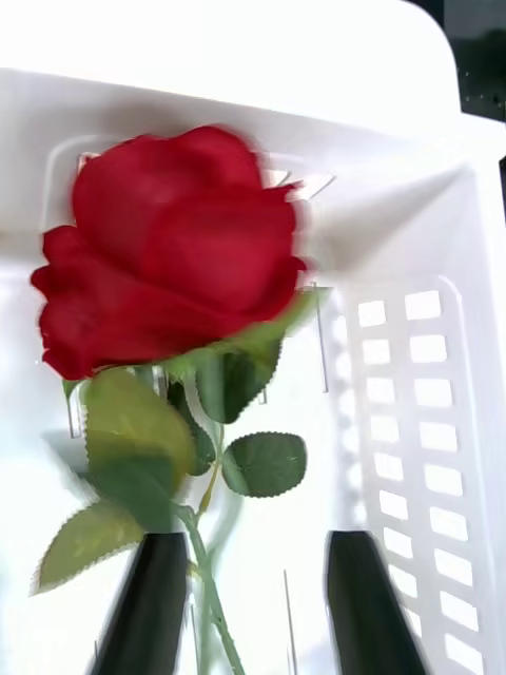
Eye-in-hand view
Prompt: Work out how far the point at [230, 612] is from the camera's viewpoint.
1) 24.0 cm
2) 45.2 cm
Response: 1

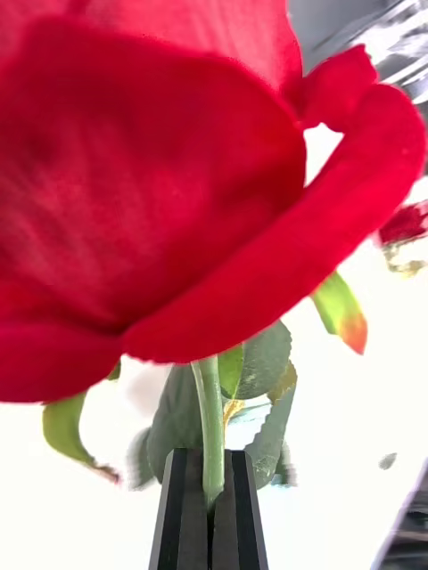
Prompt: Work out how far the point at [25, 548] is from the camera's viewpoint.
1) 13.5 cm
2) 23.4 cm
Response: 2

